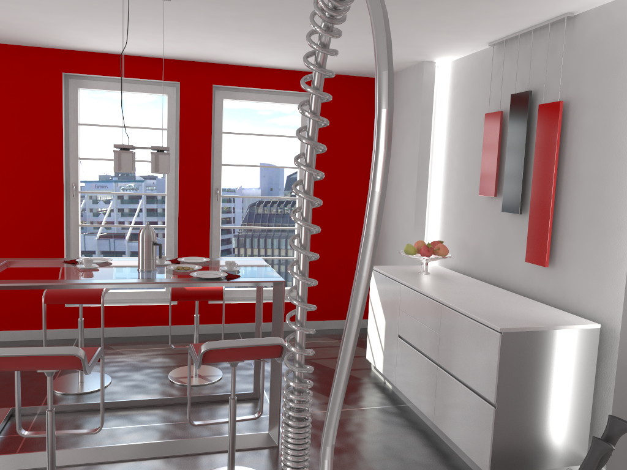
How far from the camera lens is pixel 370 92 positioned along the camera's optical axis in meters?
5.50

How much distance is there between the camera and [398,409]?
3788mm

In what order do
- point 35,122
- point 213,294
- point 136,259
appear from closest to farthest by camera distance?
point 136,259 → point 213,294 → point 35,122

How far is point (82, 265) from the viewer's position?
10.6 feet

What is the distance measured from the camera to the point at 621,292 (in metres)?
2.84

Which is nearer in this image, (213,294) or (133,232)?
(213,294)

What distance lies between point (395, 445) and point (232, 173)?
10.2 feet

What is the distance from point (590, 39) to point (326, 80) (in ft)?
9.01

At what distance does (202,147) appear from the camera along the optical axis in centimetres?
514

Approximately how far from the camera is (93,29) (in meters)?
3.99

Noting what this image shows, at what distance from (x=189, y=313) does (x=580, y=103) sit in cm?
382

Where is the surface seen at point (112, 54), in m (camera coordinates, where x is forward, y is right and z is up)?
(4.85, -1.79, 1.61)

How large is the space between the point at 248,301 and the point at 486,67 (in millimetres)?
3087

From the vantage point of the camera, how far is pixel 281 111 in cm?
542

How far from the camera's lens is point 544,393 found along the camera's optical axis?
284 centimetres

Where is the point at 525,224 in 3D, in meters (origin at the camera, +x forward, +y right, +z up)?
(3.61, 1.41, 0.07)

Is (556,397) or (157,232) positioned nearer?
(556,397)

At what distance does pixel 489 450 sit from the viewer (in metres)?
2.80

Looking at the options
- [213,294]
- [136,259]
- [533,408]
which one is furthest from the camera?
[213,294]

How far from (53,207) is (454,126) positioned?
141 inches

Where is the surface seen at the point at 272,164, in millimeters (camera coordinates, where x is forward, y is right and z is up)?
(5458, -415, 711)

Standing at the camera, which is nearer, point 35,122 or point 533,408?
point 533,408

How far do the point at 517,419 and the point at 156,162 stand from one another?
94.3 inches
